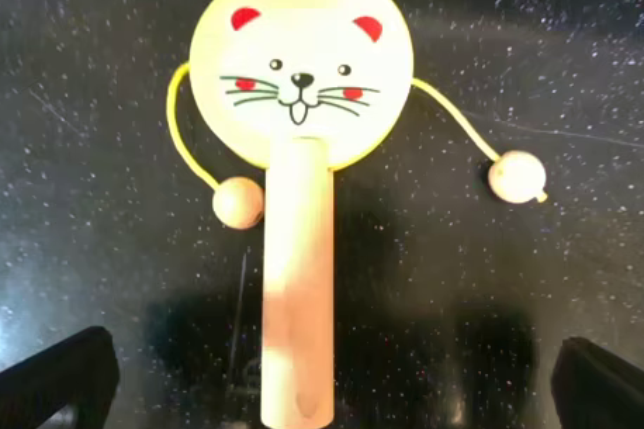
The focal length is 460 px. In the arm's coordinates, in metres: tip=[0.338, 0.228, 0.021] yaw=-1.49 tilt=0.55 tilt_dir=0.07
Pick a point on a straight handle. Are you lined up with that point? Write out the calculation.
Straight handle: pixel (297, 291)
Where the gripper would land: (336, 361)
Offset right in the picture ≈ -0.009 m
Offset up in the picture ≈ 0.016 m
Picture right, in the arm's axes = (cos(yaw), sin(yaw)) = (cos(-1.49), sin(-1.49)) = (0.081, -0.997)
Picture up, in the arm's axes = (-sin(yaw), cos(yaw)) = (0.997, 0.081)
Move = offset right × picture right + offset up × picture up = -0.009 × (0.081, -0.997) + 0.016 × (0.997, 0.081) = (0.015, 0.010) m
New position = tip + move = (0.338, 0.228) + (0.015, 0.010) = (0.353, 0.238) m
Distance to move = √(0.015² + 0.010²) = 0.018 m
Lined up (within 0.02 m)? 0.018 < 0.02, so yes
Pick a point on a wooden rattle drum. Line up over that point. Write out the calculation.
Wooden rattle drum: pixel (303, 68)
Where the gripper would land: (336, 361)
Offset right in the picture ≈ -0.009 m
Offset up in the picture ≈ 0.063 m
Picture right, in the arm's axes = (cos(yaw), sin(yaw)) = (cos(-1.49), sin(-1.49)) = (0.081, -0.997)
Picture up, in the arm's axes = (-sin(yaw), cos(yaw)) = (0.997, 0.081)
Move = offset right × picture right + offset up × picture up = -0.009 × (0.081, -0.997) + 0.063 × (0.997, 0.081) = (0.062, 0.014) m
New position = tip + move = (0.338, 0.228) + (0.062, 0.014) = (0.400, 0.242) m
Distance to move = √(0.062² + 0.014²) = 0.064 m
Lined up already (within 0.02 m)? 0.064 ≥ 0.02, so no
